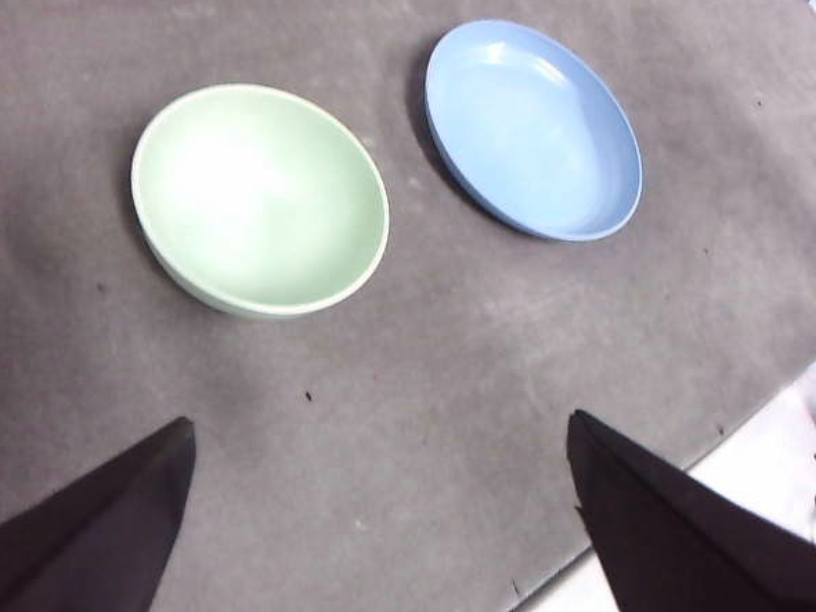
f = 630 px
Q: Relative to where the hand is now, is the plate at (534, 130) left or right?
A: right
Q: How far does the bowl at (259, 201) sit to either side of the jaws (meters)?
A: 0.077 m left
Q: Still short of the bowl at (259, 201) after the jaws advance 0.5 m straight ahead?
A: no
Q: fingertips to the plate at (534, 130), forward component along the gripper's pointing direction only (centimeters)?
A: 42.8 cm
